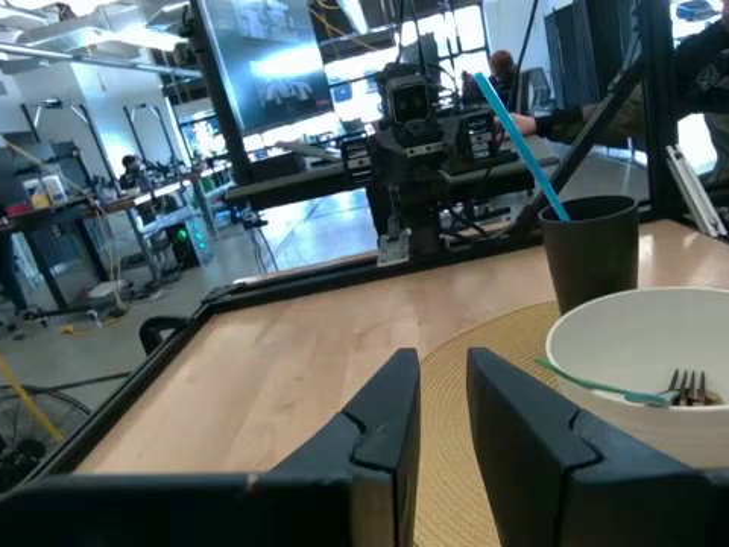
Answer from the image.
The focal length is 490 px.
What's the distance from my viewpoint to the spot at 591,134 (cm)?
67.7 cm
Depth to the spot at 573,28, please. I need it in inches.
152.0 in
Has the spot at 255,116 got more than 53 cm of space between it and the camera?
yes
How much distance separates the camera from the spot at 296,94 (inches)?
57.2 in
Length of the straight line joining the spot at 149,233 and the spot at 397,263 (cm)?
458.9 cm
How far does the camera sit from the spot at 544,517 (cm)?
6.3 cm
